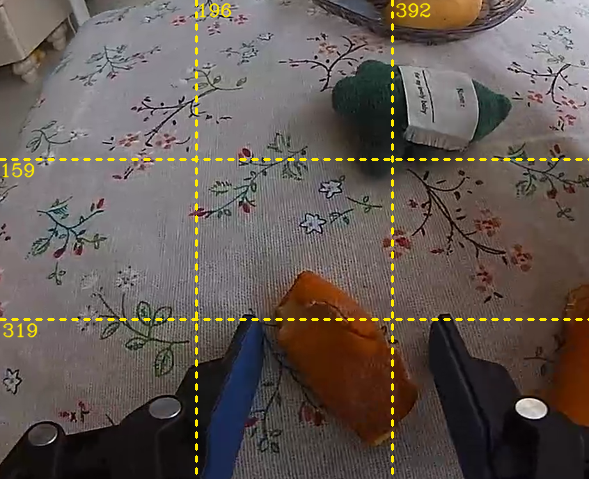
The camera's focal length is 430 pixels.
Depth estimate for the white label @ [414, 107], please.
5.8 in or so.
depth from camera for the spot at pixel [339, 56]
Roughly 8.2 in.
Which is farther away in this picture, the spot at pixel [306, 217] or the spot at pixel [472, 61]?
the spot at pixel [472, 61]
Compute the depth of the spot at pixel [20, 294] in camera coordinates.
That's 5.7 in.
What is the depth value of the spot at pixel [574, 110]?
The depth is 6.8 in.
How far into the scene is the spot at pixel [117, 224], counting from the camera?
The depth is 6.3 in.
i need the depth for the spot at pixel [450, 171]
6.3 in from the camera.
